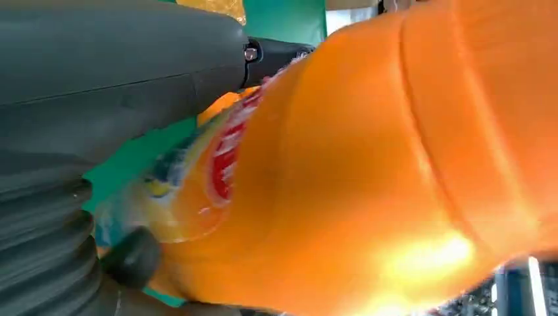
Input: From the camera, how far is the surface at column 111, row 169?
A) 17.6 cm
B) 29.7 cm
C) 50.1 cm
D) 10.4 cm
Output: B
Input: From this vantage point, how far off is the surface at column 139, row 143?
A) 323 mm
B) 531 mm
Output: A
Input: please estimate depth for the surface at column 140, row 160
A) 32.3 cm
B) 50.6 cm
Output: A
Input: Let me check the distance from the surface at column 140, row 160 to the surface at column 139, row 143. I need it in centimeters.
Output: 1.9 cm.
